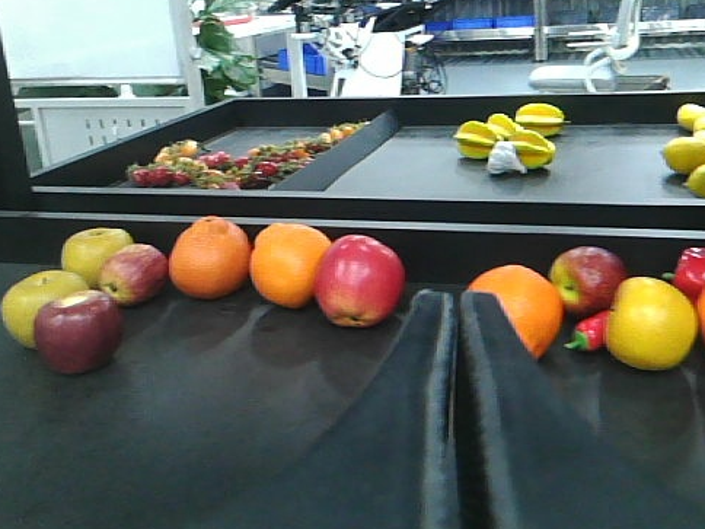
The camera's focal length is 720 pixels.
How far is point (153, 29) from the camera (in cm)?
168.4
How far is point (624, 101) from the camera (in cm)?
156.2
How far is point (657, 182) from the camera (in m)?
1.180
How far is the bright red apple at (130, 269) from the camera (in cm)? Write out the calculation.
Real size ≈ 6.6 cm
Edges: (115, 254), (155, 294)
Size in pixels = √((155 - 115)² + (294 - 254)²) = 57 px
Depth = focal length · real size / size in pixels = 720 · 6.6 / 57 = 83.4 cm
